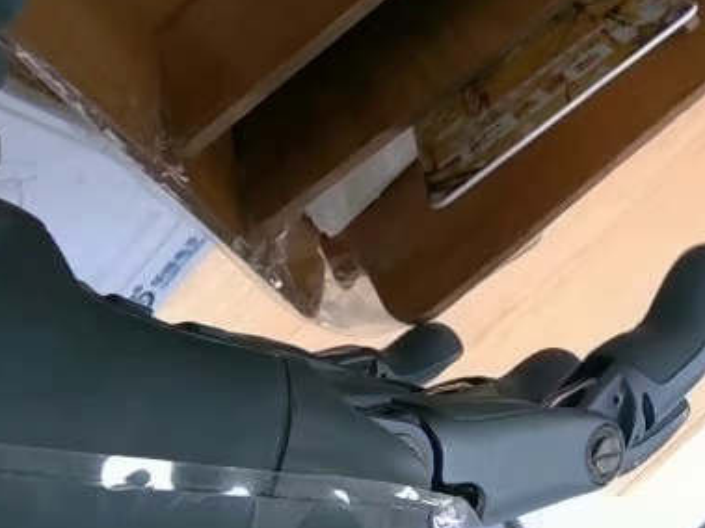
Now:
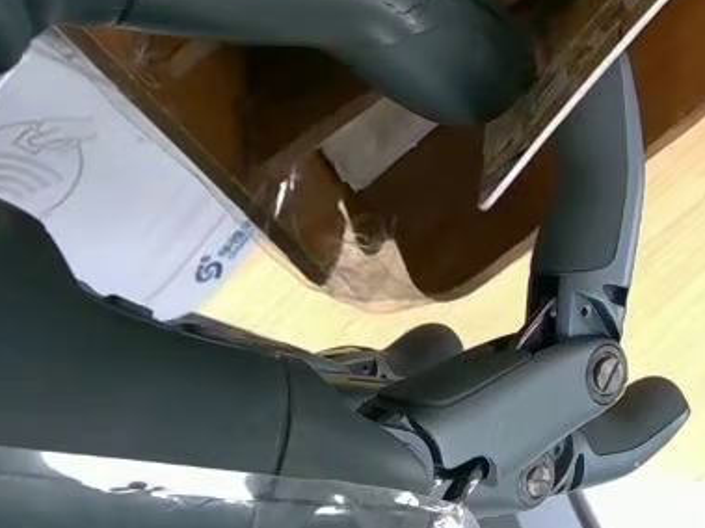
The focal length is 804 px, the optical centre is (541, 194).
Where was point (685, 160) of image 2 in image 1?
[595, 191]
